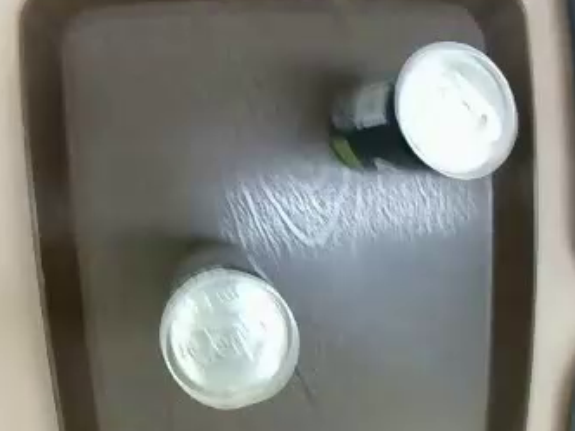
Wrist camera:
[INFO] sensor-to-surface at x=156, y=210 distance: 339mm
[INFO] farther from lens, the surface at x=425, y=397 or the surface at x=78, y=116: The surface at x=425, y=397
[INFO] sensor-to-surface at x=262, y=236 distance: 350mm
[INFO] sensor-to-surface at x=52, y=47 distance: 318mm
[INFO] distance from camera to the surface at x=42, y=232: 308mm
